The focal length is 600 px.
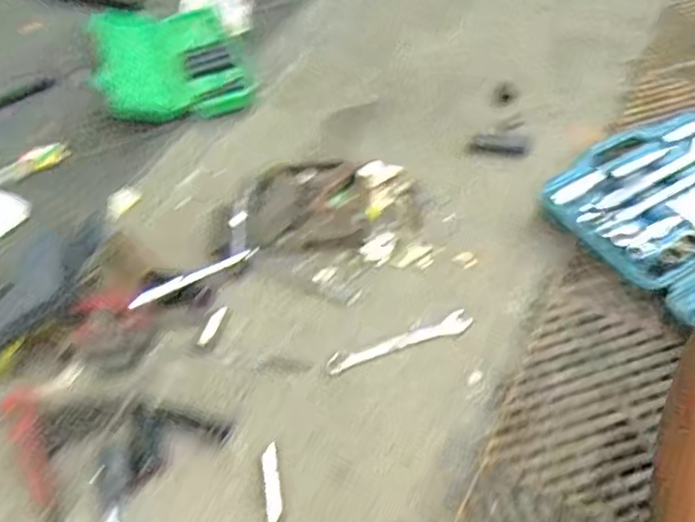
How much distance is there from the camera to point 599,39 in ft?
3.176

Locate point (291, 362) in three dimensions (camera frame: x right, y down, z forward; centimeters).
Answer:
(-5.7, 10.4, 61.1)

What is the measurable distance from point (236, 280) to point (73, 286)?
0.180 metres

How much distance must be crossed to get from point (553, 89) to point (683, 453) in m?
0.686

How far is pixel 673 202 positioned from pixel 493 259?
198mm

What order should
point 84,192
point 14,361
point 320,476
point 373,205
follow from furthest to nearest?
1. point 84,192
2. point 373,205
3. point 14,361
4. point 320,476

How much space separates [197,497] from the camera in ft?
1.731

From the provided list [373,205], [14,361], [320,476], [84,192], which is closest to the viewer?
[320,476]

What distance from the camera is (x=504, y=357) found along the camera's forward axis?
0.586 m

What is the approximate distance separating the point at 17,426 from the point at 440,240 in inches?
18.73

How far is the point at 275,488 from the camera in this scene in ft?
1.687

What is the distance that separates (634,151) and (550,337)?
10.48 inches

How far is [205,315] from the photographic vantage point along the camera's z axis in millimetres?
642

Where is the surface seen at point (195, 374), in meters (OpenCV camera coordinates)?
(-0.155, 0.116, 0.608)

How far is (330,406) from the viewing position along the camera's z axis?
1.868 ft

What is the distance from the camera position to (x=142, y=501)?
1.718 feet

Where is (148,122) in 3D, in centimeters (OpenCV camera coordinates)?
(-28.5, -19.7, 85.2)

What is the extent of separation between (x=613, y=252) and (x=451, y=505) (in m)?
0.299

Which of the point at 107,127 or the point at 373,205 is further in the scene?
the point at 107,127

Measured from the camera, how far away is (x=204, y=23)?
3.224ft

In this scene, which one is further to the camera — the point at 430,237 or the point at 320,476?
the point at 430,237

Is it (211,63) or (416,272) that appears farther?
(211,63)

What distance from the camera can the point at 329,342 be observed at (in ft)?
2.039
